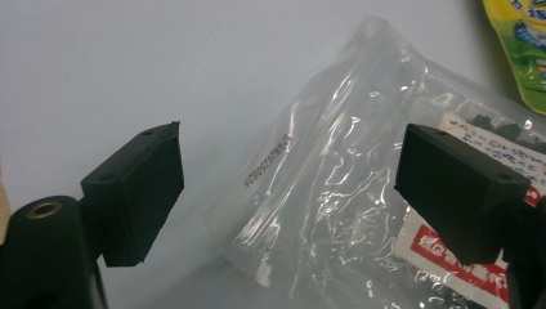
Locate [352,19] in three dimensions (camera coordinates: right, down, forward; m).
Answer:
(0.064, -0.107, 0.221)

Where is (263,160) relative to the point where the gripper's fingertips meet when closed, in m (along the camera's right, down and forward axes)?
(-0.015, -0.003, 0.035)

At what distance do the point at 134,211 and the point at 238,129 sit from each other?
0.299 feet

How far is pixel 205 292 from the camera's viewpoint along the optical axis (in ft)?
0.374

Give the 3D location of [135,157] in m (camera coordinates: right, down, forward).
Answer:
(-0.036, 0.001, 0.074)

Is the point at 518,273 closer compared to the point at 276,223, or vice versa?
the point at 518,273

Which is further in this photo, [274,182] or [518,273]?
[274,182]

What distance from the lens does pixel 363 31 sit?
216 millimetres

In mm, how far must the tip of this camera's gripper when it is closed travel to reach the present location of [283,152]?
40

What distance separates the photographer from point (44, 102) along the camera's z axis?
0.145m

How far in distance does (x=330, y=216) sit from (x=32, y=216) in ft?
0.373

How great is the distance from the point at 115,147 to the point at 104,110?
2.5 cm

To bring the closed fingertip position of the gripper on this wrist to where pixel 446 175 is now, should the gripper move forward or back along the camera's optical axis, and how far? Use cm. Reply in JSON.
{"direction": "back", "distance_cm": 3.2}

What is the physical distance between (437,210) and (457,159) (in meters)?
0.017

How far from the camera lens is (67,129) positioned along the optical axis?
0.459 ft

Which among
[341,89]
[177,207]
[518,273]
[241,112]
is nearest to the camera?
[518,273]

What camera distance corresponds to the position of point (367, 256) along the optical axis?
0.131m

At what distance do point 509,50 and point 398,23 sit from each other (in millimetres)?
81

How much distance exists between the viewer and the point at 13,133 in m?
0.136

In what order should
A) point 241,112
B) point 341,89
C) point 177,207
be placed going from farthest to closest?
point 341,89 → point 241,112 → point 177,207

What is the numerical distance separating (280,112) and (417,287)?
0.370 ft

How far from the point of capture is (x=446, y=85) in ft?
0.654

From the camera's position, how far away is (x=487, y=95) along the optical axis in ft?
0.654

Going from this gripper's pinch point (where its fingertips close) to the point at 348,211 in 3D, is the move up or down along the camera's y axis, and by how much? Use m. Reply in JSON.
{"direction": "down", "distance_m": 0.023}

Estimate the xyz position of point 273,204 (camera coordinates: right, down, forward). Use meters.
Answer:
(0.001, 0.025, 0.137)

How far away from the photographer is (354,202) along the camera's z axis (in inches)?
5.67
